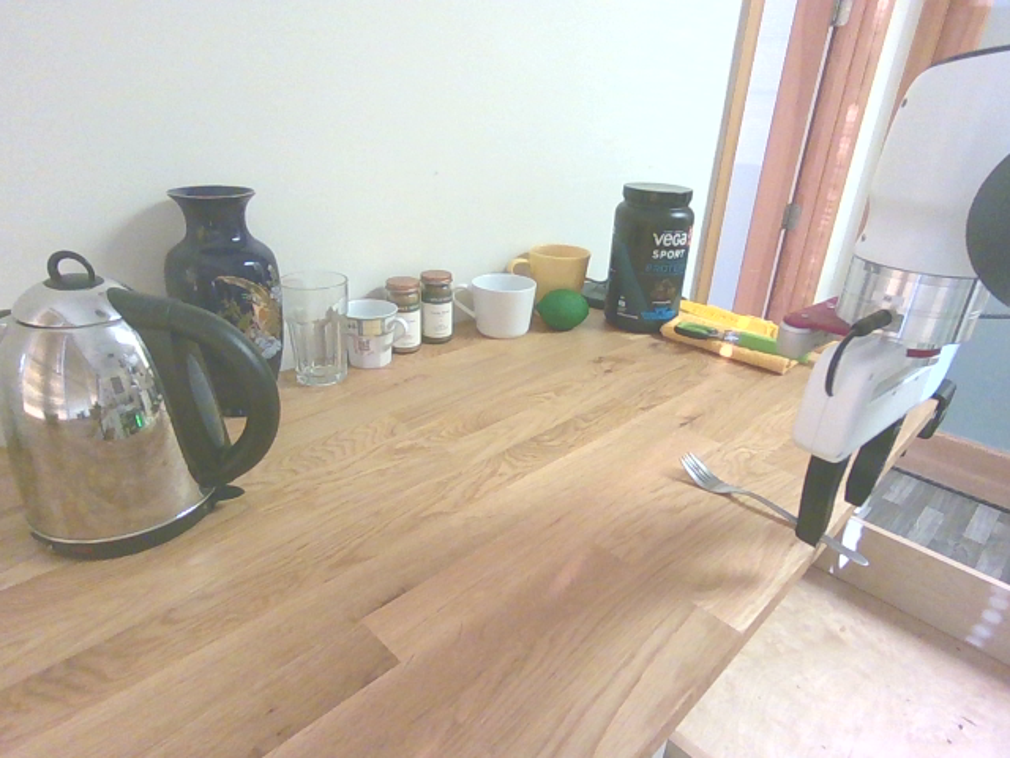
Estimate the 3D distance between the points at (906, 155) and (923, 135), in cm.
1.4
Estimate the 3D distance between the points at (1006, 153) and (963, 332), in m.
0.114
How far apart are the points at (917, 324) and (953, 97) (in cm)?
13.9
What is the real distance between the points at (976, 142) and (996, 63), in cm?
4.3
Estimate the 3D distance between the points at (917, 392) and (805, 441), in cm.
13.6
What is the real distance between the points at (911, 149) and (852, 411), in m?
0.169
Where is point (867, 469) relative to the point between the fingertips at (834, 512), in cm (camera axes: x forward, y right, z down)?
1.0, 3.4, -3.5
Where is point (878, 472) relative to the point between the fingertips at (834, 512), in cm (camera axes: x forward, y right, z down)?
0.3, 4.0, -3.3
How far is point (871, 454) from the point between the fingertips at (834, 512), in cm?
6.0
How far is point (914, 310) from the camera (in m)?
0.408
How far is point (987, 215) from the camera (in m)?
0.313
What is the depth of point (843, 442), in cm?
41.0
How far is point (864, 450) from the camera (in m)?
0.535
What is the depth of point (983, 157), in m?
0.365
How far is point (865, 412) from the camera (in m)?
0.418
